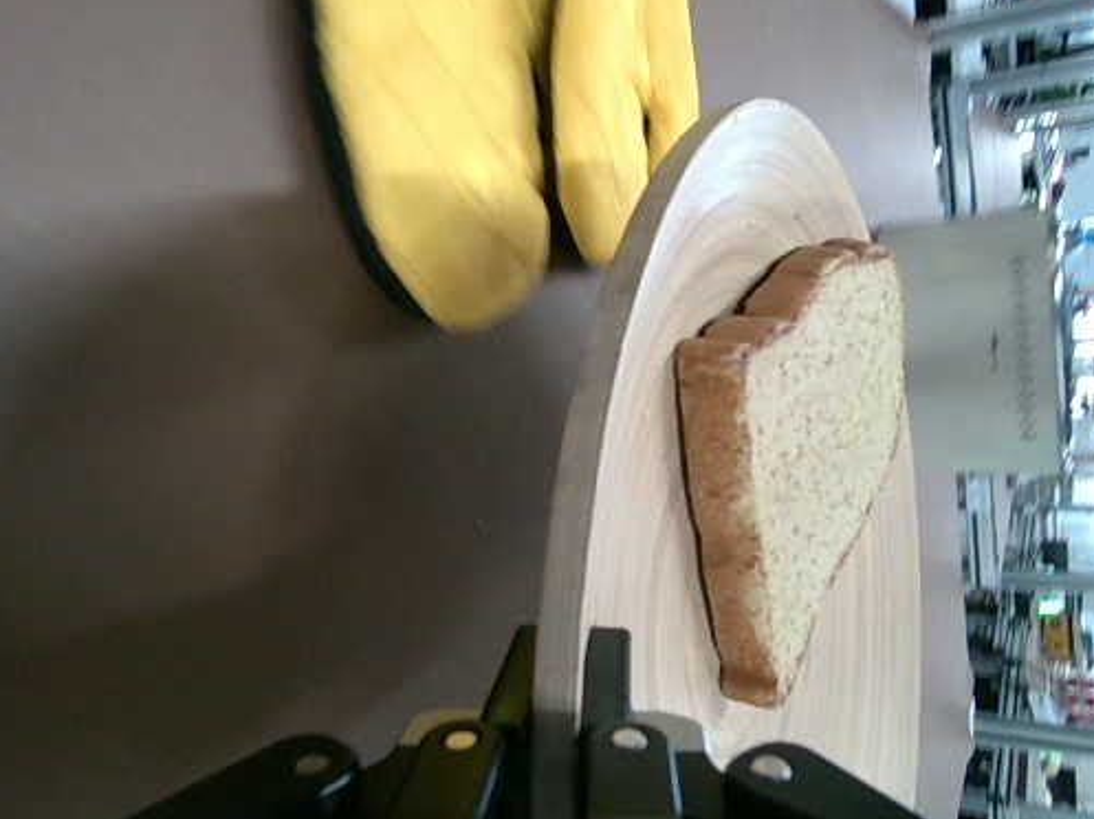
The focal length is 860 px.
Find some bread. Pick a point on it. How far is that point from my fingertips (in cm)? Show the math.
Where the fingertips would meet: pixel (567, 710), depth ~ 16.4 cm
Bread: pixel (793, 379), depth ~ 23.4 cm
Forward = object depth - fingertip depth = 23.4 - 16.4 = 7.0 cm
Right of the fingertips ~ 5.7 cm
Down from the fingertips ~ -6.5 cm
Straight-line distance = sqrt(forward**2 + right**2 + down**2) = sqrt(7.0**2 + 5.7**2 + (-6.5)**2) = 11.1 cm
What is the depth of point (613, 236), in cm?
33.9
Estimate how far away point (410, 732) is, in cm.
12.4
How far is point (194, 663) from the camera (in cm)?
19.7
